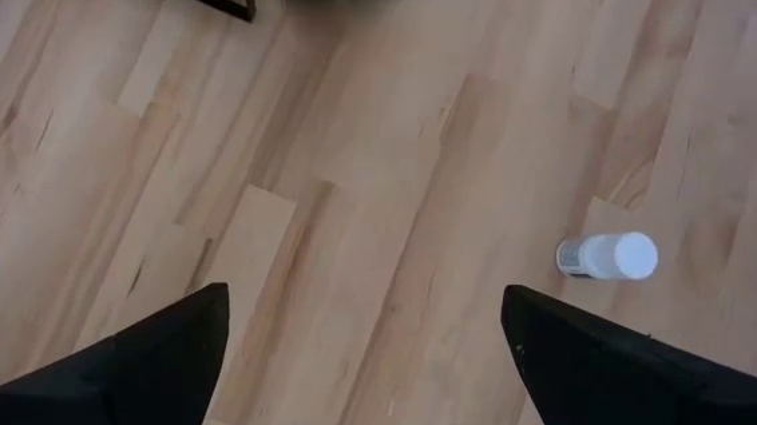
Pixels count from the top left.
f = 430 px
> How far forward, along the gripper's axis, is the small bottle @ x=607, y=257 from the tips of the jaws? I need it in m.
The small bottle @ x=607, y=257: 0.188 m.
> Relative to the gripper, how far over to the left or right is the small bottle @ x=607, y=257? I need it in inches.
Looks like 7.3 in right.
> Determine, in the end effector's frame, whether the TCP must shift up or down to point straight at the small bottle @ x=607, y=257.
The gripper should go down.
